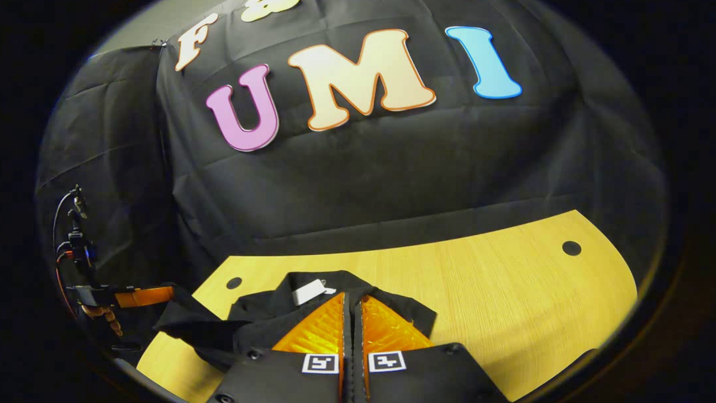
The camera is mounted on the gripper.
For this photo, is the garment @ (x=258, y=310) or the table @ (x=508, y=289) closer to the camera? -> The table
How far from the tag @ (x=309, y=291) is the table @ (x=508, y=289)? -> About 0.385 metres
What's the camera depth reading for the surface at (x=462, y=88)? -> About 0.473 metres
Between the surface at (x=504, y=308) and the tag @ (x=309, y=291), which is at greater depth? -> The tag @ (x=309, y=291)
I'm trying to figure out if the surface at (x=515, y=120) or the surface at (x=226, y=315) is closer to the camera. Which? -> The surface at (x=226, y=315)
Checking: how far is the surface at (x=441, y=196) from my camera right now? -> About 0.627 metres
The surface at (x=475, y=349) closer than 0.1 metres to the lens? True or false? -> False
